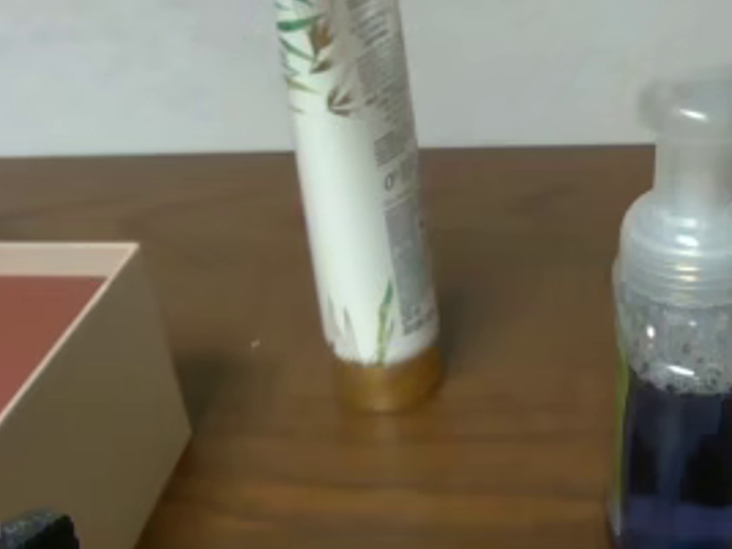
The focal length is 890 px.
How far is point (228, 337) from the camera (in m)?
0.43
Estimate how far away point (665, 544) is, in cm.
27.5
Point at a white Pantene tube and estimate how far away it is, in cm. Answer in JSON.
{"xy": [337, 20], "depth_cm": 29.5}
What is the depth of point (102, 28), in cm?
58.1
